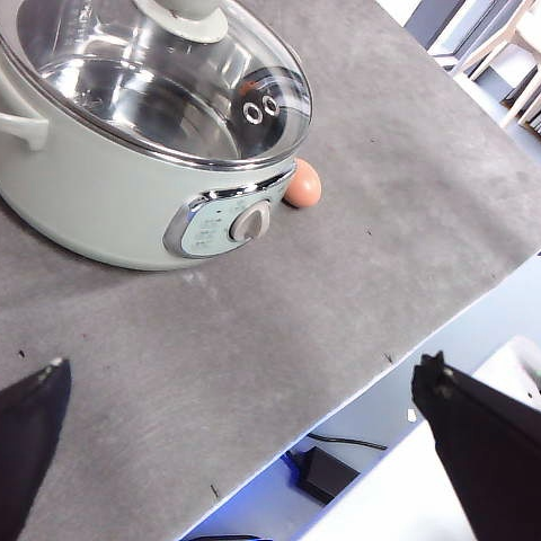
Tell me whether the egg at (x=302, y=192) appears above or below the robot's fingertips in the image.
above
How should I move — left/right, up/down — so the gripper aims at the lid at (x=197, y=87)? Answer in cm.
left by 4.5, then up by 6.5
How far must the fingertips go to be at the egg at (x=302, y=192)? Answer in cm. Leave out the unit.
42.4
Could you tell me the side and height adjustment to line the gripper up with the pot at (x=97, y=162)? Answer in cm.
left by 9.1, then up by 2.3
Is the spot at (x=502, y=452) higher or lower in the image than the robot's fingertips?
lower
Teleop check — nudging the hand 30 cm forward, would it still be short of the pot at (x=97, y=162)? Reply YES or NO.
NO
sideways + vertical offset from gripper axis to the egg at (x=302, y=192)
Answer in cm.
right by 6.1, then down by 3.9
